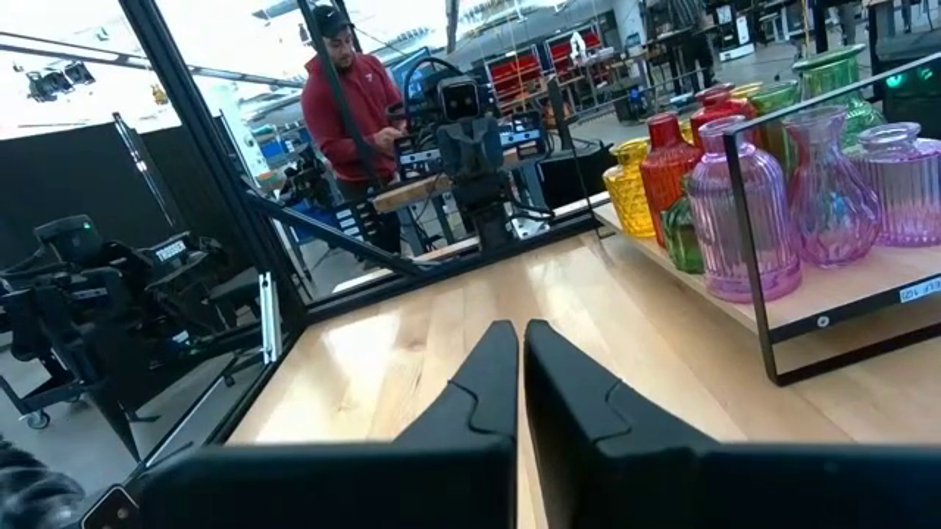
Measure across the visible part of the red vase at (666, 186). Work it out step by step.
Real size: about 11.9 cm
Edge pixels: (659, 242), (676, 119)
Size in pixels = sqrt((676 - 659)^2 + (242 - 119)^2) = 124 px
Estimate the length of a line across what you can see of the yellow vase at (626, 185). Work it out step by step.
Real size: about 10.0 cm
Edge pixels: (624, 142), (630, 233)
Size in pixels = sqrt((630 - 624)^2 + (233 - 142)^2) = 91 px
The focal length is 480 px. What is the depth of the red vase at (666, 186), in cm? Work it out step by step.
Depth = focal length * real size / size in pixels = 480 * 11.9 / 124 = 46.1 cm
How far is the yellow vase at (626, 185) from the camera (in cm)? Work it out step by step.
Depth = focal length * real size / size in pixels = 480 * 10.0 / 91 = 52.7 cm
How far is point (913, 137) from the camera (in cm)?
30.2
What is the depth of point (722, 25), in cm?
344.8
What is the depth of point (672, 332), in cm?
40.5
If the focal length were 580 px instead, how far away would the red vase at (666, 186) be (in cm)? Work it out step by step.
Depth = focal length * real size / size in pixels = 580 * 11.9 / 124 = 55.7 cm
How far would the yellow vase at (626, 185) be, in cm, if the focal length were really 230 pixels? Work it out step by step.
Depth = focal length * real size / size in pixels = 230 * 10.0 / 91 = 25.3 cm
